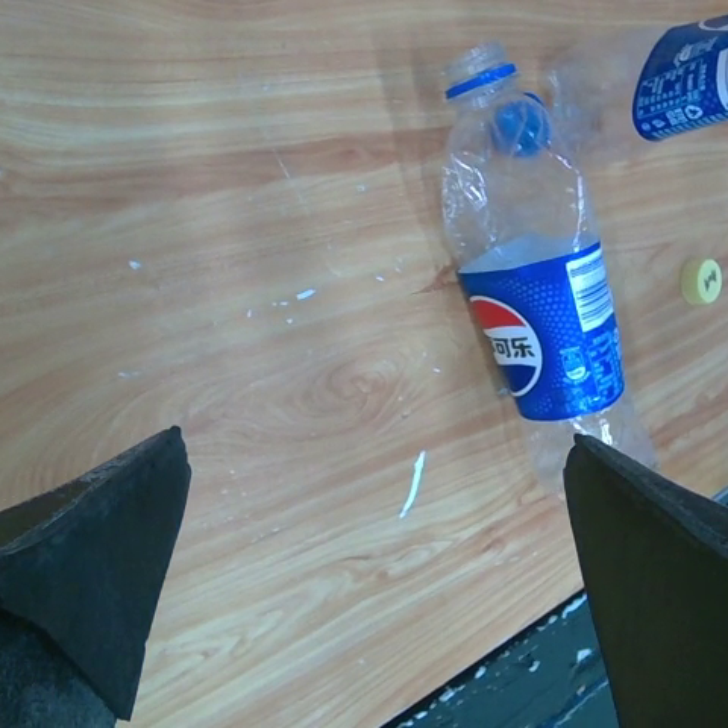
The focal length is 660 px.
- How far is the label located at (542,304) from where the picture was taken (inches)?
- 11.4 in.
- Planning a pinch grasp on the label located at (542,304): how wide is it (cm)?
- 5.7 cm.
